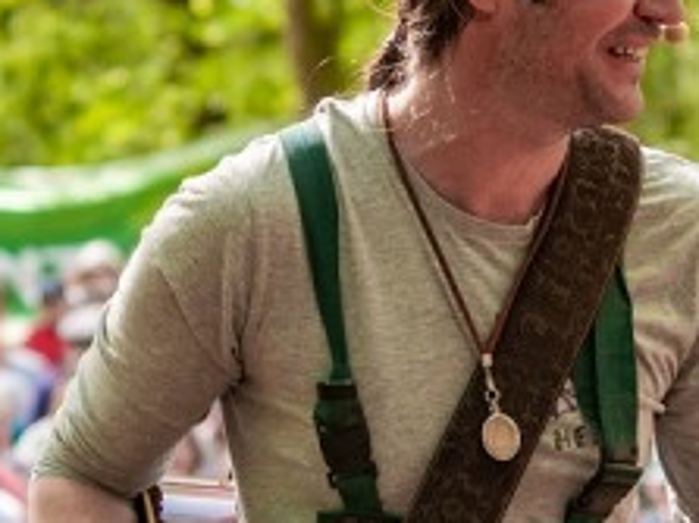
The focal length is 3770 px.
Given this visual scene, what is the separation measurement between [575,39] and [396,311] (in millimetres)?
306

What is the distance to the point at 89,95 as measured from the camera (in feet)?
89.8

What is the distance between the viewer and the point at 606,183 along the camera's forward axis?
3598 mm

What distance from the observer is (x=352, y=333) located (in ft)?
11.6

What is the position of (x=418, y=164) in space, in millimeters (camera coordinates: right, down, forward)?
(66, -93, 3634)

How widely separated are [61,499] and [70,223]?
1709 centimetres

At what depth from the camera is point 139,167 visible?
21.0m

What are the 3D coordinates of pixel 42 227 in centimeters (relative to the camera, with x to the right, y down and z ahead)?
(-168, -19, 2066)

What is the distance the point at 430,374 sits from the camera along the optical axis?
139 inches

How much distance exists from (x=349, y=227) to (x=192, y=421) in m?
0.24

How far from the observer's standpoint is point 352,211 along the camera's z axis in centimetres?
360

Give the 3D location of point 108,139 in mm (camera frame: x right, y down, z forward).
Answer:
(-1735, -879, 27110)

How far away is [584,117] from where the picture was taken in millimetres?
3566

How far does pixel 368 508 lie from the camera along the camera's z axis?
11.5 ft

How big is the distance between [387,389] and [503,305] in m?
0.14

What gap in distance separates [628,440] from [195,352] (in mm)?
419

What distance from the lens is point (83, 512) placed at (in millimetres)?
3698
